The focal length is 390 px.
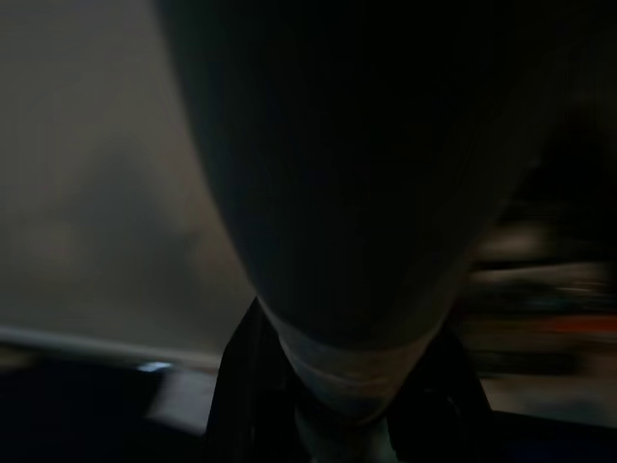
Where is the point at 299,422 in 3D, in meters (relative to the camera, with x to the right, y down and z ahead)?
(-0.003, 0.036, 0.073)

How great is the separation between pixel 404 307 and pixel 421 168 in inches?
0.89

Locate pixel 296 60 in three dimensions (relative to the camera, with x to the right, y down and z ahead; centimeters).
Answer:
(-0.2, -1.8, 4.2)

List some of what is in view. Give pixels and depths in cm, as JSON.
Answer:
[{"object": "brush handle", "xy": [347, 240], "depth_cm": 5.1}]

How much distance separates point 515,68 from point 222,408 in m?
0.062

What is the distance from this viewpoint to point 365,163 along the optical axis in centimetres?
4.6

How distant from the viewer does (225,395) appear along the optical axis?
6.4 cm

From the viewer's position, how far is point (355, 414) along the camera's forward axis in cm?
6.7

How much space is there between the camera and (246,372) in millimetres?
64

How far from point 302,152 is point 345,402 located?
0.138 feet

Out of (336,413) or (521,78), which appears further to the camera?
(336,413)

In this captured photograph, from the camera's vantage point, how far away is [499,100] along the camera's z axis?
0.043m

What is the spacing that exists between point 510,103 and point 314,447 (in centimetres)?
6.5

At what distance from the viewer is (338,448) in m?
0.072

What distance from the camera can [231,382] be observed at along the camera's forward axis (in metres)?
0.065

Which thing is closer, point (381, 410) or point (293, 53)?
point (293, 53)

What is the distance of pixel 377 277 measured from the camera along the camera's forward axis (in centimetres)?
5.5
